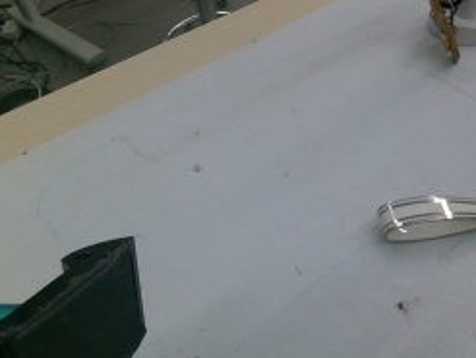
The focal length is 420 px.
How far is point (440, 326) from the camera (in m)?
0.213
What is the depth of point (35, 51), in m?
1.455
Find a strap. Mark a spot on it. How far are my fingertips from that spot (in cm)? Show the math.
Where the fingertips would meet: at (336, 260), depth ≈ 11.4 cm
Strap: at (440, 213), depth ≈ 23.0 cm
Forward = object depth - fingertip depth = 23.0 - 11.4 = 11.6 cm
Right of the fingertips ≈ 6.7 cm
Down from the fingertips ≈ -1.8 cm
Distance = √(forward² + right² + down²) = √(11.6² + 6.7² + (-1.8)²) = 13.5 cm
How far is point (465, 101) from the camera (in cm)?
31.1
